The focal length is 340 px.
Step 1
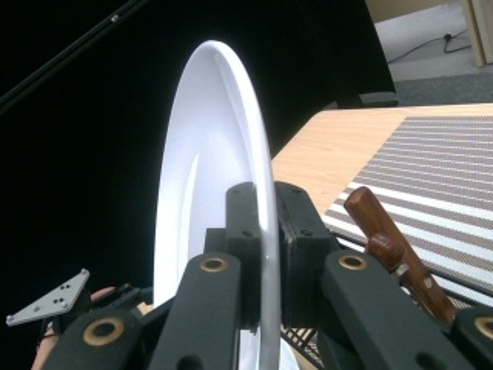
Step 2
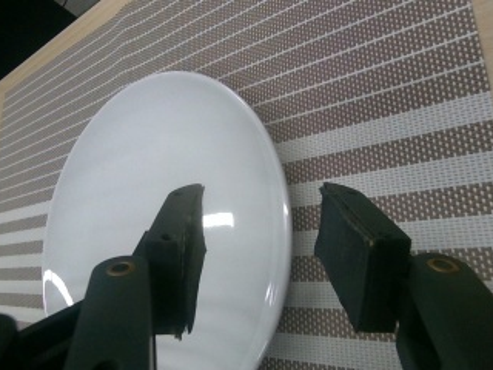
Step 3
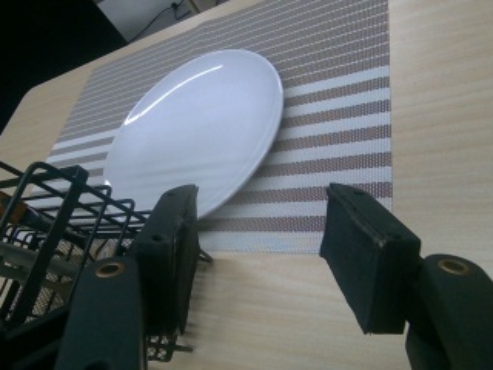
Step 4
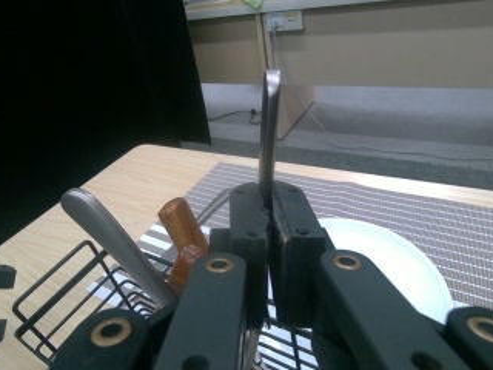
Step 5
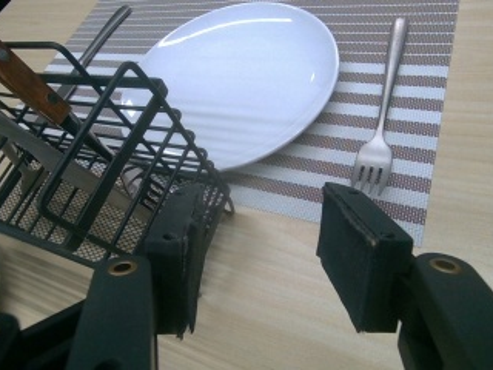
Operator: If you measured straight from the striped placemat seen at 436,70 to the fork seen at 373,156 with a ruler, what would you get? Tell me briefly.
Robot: approx 3.8 in
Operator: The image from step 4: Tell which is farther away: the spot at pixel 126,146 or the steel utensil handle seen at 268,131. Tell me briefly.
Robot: the spot at pixel 126,146
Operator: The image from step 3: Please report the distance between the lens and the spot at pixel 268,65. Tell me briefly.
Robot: I'd say 11.8 in.
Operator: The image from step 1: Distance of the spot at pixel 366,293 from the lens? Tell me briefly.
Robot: Roughly 2.5 in.
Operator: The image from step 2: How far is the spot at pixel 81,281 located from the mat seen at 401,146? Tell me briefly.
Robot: Somewhere around 8.6 in.
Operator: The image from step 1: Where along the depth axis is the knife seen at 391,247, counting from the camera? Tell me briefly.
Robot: Its depth is about 6.1 in.
